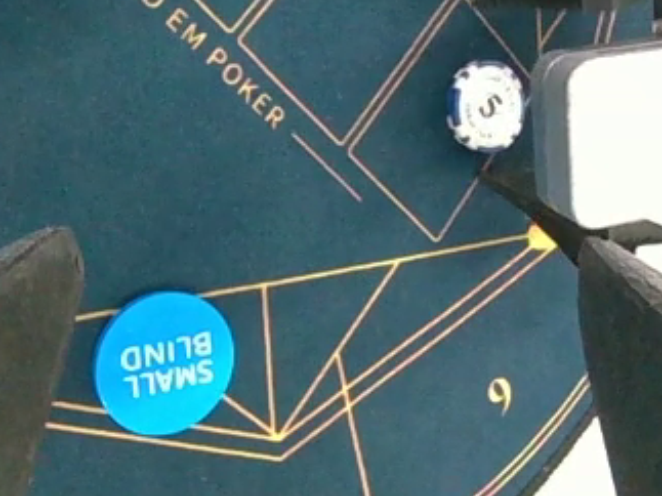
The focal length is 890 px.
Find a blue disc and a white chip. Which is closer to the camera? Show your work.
Blue disc: pixel (167, 347), depth ≈ 30.8 cm
White chip: pixel (486, 95), depth ≈ 38.2 cm
Compare the depths: 30.8 < 38.2
Closer to the camera: blue disc
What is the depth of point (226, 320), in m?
0.326
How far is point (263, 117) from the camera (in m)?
0.331
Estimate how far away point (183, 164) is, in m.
0.315
